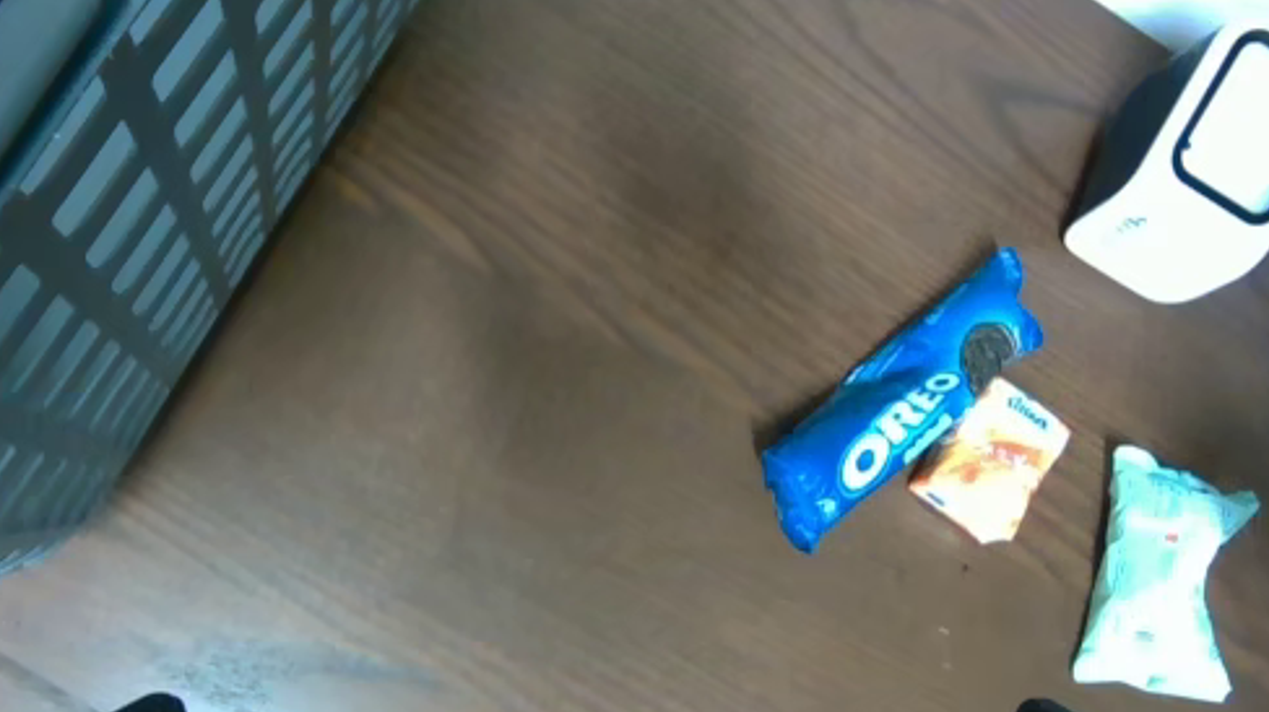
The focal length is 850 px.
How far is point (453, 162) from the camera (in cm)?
41.0
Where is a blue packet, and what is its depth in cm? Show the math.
Position in the image: (906, 396)
Edges: (869, 359), (938, 437)
Span in the image = sqrt((938 - 869)**2 + (437 - 359)**2) = 104 px
Actual span ~ 5.4 cm
Depth = focal length * actual span / span in the image = 850 * 5.4 / 104 = 44.1 cm
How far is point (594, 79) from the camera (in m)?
0.433
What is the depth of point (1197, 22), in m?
0.510
